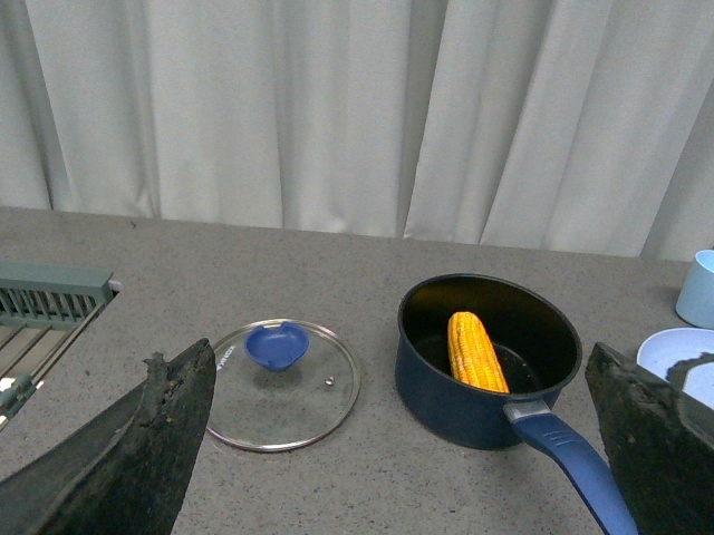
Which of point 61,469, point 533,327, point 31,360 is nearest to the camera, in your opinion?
point 61,469

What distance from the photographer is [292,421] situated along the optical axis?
419 millimetres

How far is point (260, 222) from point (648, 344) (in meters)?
0.565

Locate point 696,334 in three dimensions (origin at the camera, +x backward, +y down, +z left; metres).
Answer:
(-0.530, 0.073, -0.409)

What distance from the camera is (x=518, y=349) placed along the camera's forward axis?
49.7cm

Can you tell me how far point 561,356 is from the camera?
1.405 feet

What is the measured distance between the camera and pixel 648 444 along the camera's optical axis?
0.261ft

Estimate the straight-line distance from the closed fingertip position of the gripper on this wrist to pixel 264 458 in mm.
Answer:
332

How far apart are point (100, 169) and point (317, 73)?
0.376m

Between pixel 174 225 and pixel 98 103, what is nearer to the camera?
pixel 98 103

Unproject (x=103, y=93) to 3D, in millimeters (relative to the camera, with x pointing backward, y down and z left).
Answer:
(-625, -257, 358)

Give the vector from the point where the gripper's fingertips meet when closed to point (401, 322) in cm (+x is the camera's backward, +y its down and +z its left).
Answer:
(-32.3, 2.8, -3.2)

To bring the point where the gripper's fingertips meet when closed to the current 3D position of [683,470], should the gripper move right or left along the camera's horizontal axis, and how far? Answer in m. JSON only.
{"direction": "right", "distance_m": 0.043}

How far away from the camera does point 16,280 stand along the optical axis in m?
0.583

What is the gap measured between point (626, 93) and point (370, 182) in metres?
0.365

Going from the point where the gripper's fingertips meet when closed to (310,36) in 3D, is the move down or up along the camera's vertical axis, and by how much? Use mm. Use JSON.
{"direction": "up", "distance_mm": 329}

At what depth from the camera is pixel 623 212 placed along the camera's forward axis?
2.235 ft

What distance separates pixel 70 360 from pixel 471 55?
59.0 cm

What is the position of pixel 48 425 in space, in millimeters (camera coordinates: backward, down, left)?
(-405, 139, 283)

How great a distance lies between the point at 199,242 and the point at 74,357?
0.835 feet

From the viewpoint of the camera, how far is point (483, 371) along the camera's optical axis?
408 mm

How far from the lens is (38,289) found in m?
0.589

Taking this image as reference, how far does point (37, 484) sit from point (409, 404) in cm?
39.8

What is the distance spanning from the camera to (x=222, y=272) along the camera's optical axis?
619mm

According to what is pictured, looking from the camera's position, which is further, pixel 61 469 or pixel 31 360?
pixel 31 360

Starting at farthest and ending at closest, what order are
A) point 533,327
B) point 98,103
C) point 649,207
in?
point 649,207 → point 98,103 → point 533,327

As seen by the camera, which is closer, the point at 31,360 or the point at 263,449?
the point at 263,449
